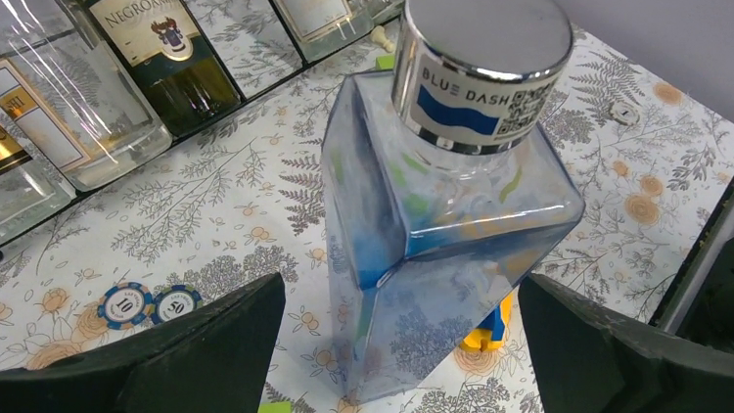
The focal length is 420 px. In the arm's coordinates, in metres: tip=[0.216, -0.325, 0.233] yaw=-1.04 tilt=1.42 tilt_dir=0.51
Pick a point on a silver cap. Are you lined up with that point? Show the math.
Silver cap: at (483, 50)
Going straight down, the gripper lands at: (401, 283)
Gap right in the picture ≈ 0.002 m
Gap up in the picture ≈ 0.003 m
Picture right, in the arm's axes = (cos(yaw), sin(yaw)) = (cos(-1.04), sin(-1.04)) = (0.506, -0.862)
Picture up, in the arm's axes = (-sin(yaw), cos(yaw)) = (0.862, 0.506)
Move = gap right × picture right + gap up × picture up = 0.002 × (0.506, -0.862) + 0.003 × (0.862, 0.506) = (0.004, 0.000) m
New position = tip + move = (0.216, -0.325) + (0.004, 0.000) = (0.220, -0.325) m
Length of the move = √(0.004² + 0.000²) = 0.004 m
Lined up (within 0.02 m)? 0.004 < 0.02, so yes
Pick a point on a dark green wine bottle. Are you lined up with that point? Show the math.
Dark green wine bottle: at (150, 29)
Going straight down, the gripper lands at: (401, 283)
Gap right in the picture ≈ -0.197 m
Gap up in the picture ≈ 0.258 m
Picture right, in the arm's axes = (cos(yaw), sin(yaw)) = (cos(-1.04), sin(-1.04)) = (0.506, -0.862)
Picture up, in the arm's axes = (-sin(yaw), cos(yaw)) = (0.862, 0.506)
Move = gap right × picture right + gap up × picture up = -0.197 × (0.506, -0.862) + 0.258 × (0.862, 0.506) = (0.123, 0.300) m
New position = tip + move = (0.216, -0.325) + (0.123, 0.300) = (0.339, -0.025) m
Length of the move = √(0.123² + 0.300²) = 0.324 m
Lined up (within 0.02 m)? 0.324 ≥ 0.02, so no
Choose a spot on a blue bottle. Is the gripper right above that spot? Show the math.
Blue bottle: at (455, 204)
Going straight down, the gripper lands at: (401, 283)
Gap right in the picture ≈ 0.005 m
Gap up in the picture ≈ -0.005 m (as if seen from straight overhead; perspective puts the point's pixel above the landing spot)
Picture right, in the arm's axes = (cos(yaw), sin(yaw)) = (cos(-1.04), sin(-1.04)) = (0.506, -0.862)
Picture up, in the arm's axes = (-sin(yaw), cos(yaw)) = (0.862, 0.506)
Move = gap right × picture right + gap up × picture up = 0.005 × (0.506, -0.862) + (-0.005) × (0.862, 0.506) = (-0.002, -0.007) m
New position = tip + move = (0.216, -0.325) + (-0.002, -0.007) = (0.214, -0.332) m
Length of the move = √((-0.002)² + (-0.007)²) = 0.007 m
Lined up (within 0.02 m)? 0.007 < 0.02, so yes
